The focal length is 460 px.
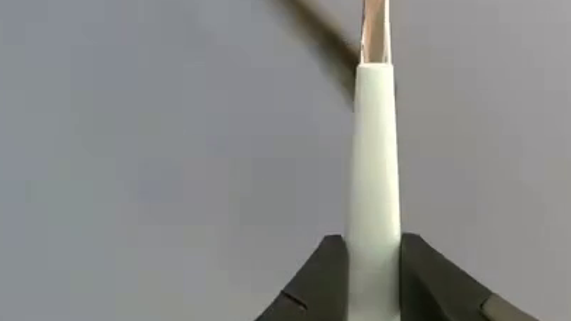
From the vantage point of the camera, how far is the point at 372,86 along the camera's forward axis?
0.11m

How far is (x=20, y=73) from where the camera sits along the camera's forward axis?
214 millimetres

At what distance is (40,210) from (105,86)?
0.06m

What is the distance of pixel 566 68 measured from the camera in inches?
6.96

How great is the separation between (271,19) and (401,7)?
54 millimetres

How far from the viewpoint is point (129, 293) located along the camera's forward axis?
202 mm

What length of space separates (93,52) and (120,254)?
3.42 inches

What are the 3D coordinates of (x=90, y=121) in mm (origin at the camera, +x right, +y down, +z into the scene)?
(-82, -16, 208)

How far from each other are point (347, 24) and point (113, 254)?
0.14 m

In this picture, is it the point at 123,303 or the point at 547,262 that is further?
the point at 123,303

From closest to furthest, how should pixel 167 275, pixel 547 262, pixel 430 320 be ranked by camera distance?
1. pixel 430 320
2. pixel 547 262
3. pixel 167 275

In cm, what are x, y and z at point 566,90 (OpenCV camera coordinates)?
(11.5, -2.9, 17.7)

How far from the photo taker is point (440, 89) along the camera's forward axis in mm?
185

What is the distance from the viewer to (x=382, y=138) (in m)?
0.10

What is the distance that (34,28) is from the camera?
0.21 metres

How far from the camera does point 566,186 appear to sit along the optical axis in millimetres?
175

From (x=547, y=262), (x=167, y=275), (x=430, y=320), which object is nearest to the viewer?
(x=430, y=320)

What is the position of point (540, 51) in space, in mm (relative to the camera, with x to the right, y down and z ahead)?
(104, -45, 179)

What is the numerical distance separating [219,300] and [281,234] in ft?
0.13

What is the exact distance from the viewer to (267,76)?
0.20 metres

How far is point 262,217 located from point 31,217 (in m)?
0.10

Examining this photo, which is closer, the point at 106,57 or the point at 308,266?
the point at 308,266

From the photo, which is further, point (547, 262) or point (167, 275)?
point (167, 275)
